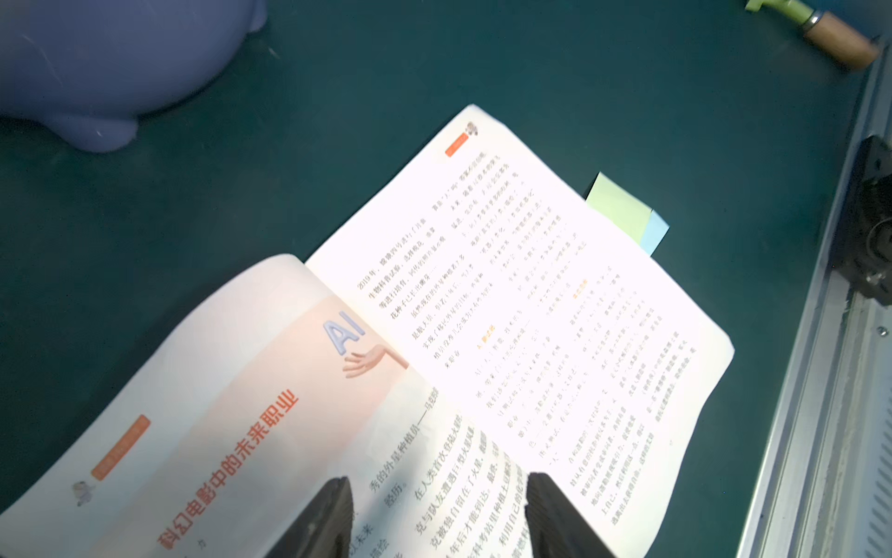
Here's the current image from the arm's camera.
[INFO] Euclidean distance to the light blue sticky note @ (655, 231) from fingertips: 0.242 metres.
